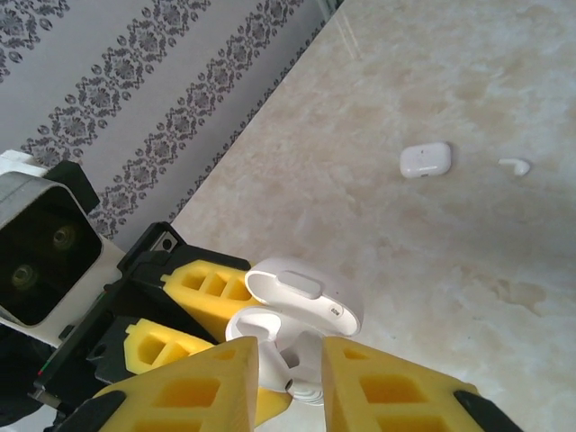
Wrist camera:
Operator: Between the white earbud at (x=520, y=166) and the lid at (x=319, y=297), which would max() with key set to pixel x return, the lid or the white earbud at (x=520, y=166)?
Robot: the white earbud
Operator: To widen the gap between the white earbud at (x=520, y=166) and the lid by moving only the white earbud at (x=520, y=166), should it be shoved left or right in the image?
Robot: right
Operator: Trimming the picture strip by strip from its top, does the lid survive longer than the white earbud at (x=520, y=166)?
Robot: yes
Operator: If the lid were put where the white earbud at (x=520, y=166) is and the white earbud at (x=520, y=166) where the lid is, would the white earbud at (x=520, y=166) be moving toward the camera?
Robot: yes
